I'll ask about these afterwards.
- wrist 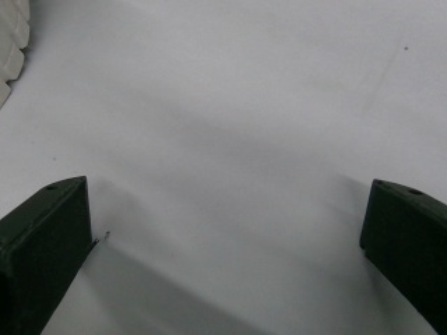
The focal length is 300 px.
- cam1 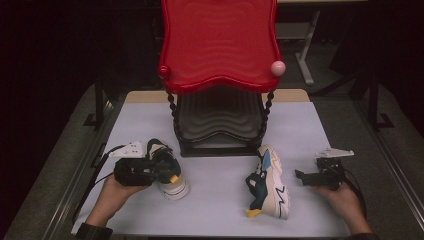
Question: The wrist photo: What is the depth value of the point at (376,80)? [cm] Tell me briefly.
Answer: Somewhere near 15.2 centimetres.

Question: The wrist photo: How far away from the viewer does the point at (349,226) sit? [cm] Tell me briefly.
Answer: 12.4 centimetres, roughly.

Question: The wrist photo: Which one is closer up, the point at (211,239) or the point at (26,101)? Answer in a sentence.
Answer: Pretty sure it's the point at (211,239).

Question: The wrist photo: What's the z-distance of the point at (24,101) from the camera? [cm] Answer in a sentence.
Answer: It's roughly 14.8 centimetres from the lens.

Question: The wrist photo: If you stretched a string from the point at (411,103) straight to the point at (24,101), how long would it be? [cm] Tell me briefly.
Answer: approx 18.9 centimetres

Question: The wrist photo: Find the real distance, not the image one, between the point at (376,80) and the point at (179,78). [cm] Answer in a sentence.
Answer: My estimate is 9.5 centimetres.

